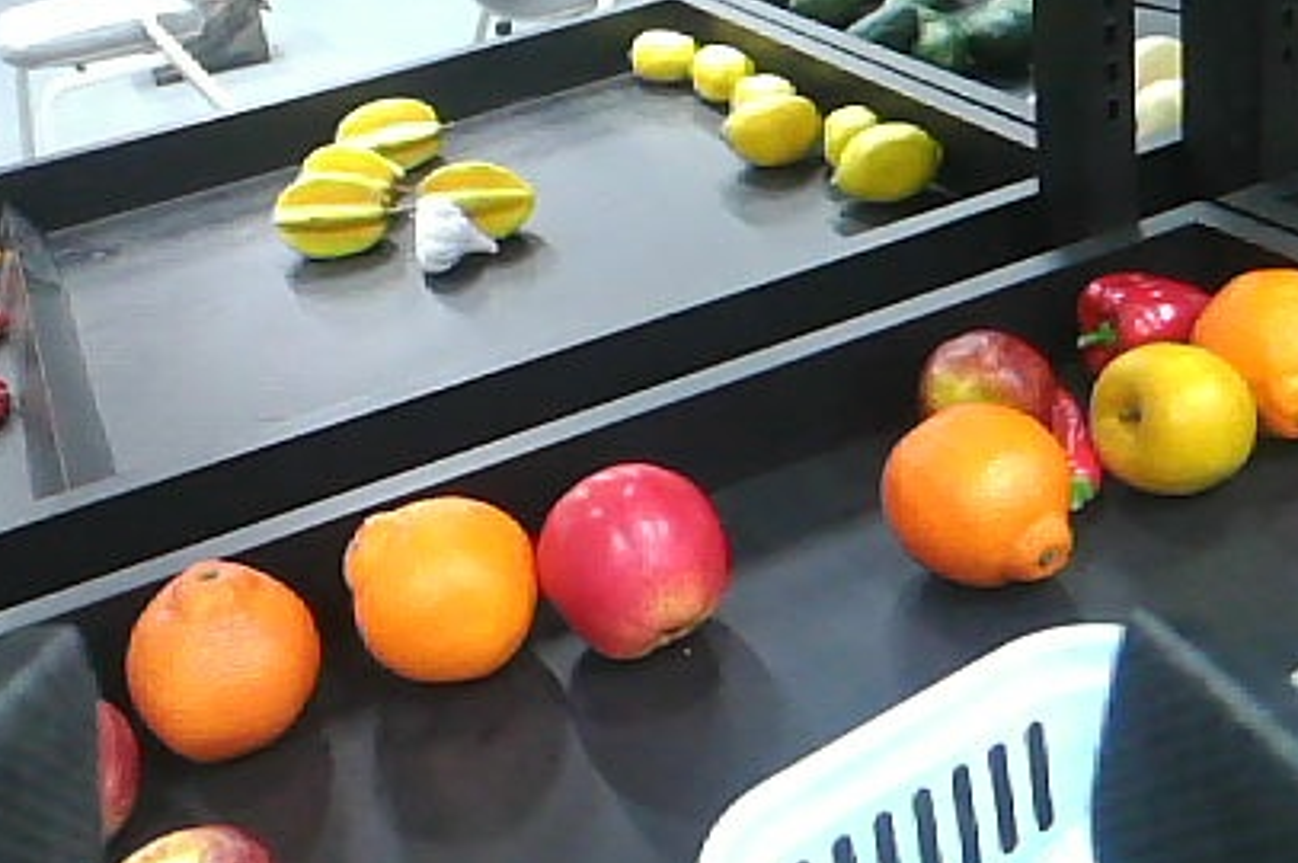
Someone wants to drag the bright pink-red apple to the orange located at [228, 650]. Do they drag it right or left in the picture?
left
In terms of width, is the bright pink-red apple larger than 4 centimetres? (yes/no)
yes
